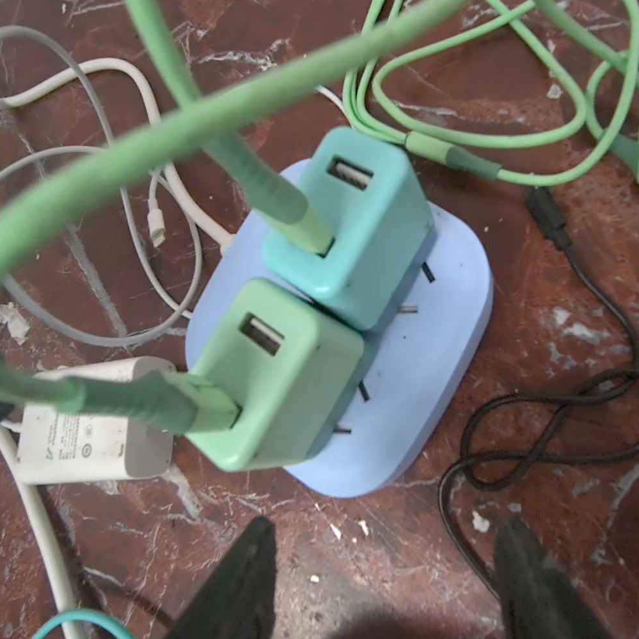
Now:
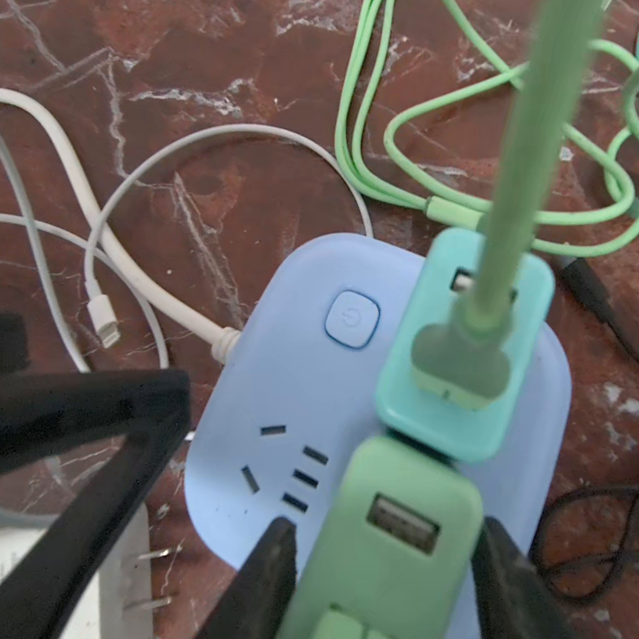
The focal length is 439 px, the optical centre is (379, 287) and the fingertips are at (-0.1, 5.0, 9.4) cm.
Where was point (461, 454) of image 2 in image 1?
[310, 292]
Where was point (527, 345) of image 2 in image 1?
[370, 212]
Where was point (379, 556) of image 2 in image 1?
[241, 352]
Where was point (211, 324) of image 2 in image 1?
[226, 233]
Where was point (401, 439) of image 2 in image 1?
[277, 282]
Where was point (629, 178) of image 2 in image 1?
[590, 105]
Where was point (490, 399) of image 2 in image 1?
[326, 246]
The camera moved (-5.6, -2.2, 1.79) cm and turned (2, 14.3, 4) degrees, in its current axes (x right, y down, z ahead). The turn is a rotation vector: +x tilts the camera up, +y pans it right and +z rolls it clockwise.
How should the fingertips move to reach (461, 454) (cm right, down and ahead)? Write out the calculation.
In image 1: (310, 292)
Lens distortion: small
With the camera's turn undone = (310, 292) rotated by (-2, -14.3, -4) degrees = (192, 318)
Shift in x = 192 - 461 = -269 px
Pixels from centre = 192 - 379 = -187 px
Depth = (focal length * move right - pixels from centre * move ahead) / shift = (439 * (-5.6) - (-187) * 1.79) / (-269) = (-2458.4 - (-334.73)) / (-269) = -2123.67 / (-269) = 7.9 cm
Right of the camera: about 1.5 cm
Down from the camera: about 2.8 cm
Offset = (right, down, depth) - fingertips = (1.5, 2.8, 7.9) - (-0.1, 5.0, 9.4) = (1.6, -2.2, -1.5) cm
Between the fingers? no
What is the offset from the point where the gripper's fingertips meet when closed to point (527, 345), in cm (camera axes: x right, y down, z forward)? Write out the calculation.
In image 1: (370, 212)
Lens distortion: small
With the camera's turn undone = (370, 212) rotated by (-2, -14.3, -4) degrees = (253, 230)
Shift in x = 253 - 527 = -274 px
Pixels from centre = 253 - 379 = -126 px
Depth = (focal length * move right - pixels from centre * move ahead) / shift = (439 * (-5.6) - (-126) * 1.79) / (-274) = (-2458.4 - (-225.54)) / (-274) = -2232.86 / (-274) = 8.1 cm
Right of the camera = (x - centre x) * depth / focal length = (527 - 379) * 8.1 / 439 = 2.7 cm
Down from the camera = (y - centre y) * depth / focal length = (345 - 287) * 8.1 / 439 = 1.1 cm
Offset = (right, down, depth) - fingertips = (2.7, 1.1, 8.1) - (-0.1, 5.0, 9.4) = (2.8, -3.9, -1.3) cm
Between the fingers? no
